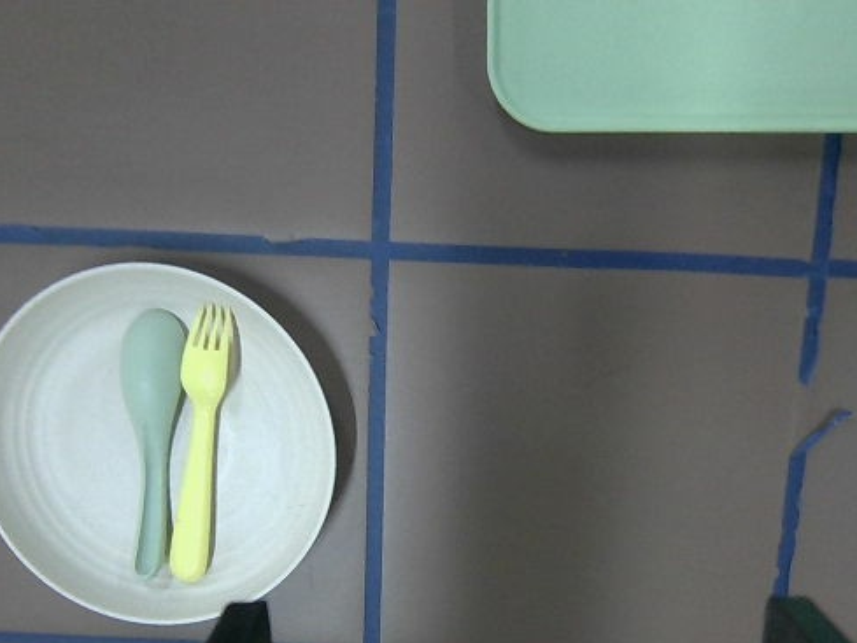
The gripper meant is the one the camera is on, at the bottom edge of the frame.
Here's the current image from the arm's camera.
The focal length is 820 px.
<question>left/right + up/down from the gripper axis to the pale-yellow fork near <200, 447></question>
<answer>15.9 centimetres left / 3.9 centimetres down</answer>
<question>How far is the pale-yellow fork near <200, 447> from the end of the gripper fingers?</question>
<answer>33.2 centimetres</answer>
